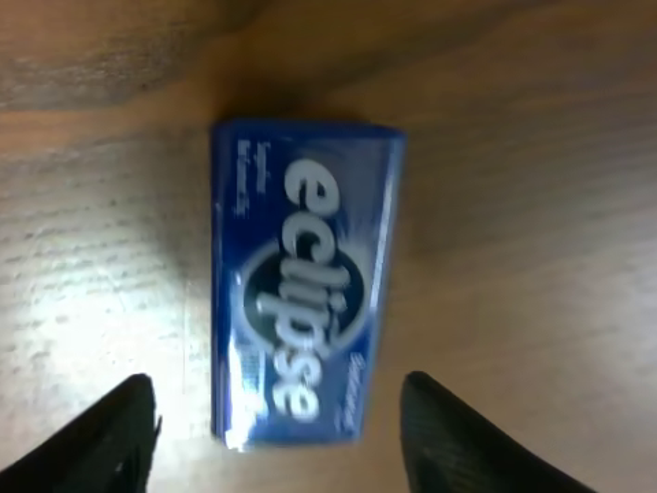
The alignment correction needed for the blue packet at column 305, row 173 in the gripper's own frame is 0.007 m right and 0.046 m up.
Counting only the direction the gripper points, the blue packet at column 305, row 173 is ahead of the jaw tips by 0.018 m.
